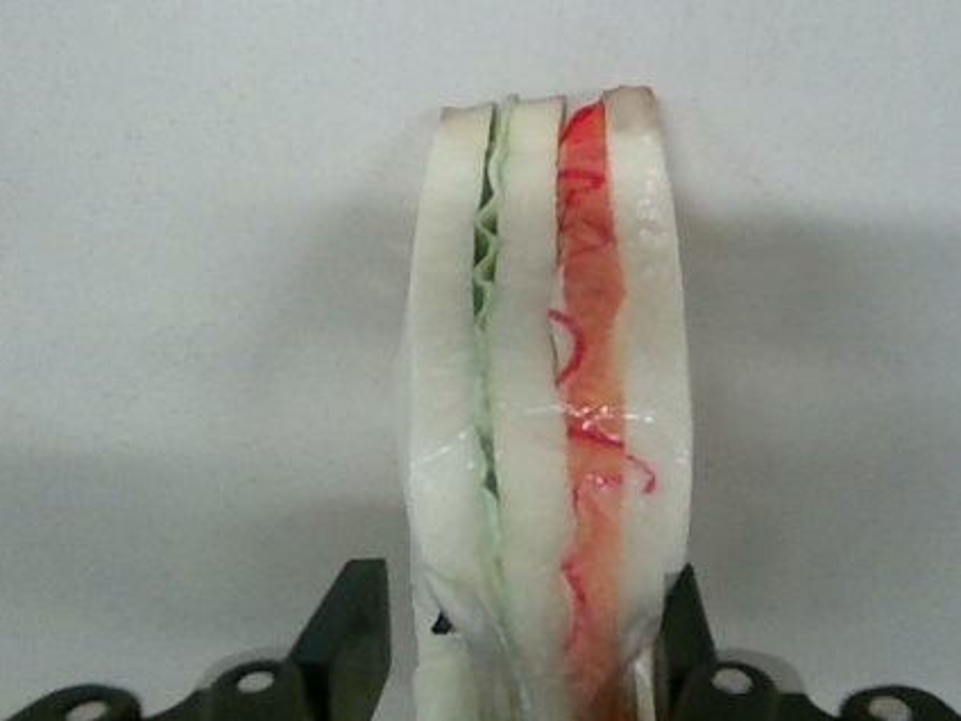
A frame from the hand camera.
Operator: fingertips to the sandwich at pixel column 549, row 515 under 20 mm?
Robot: Nope
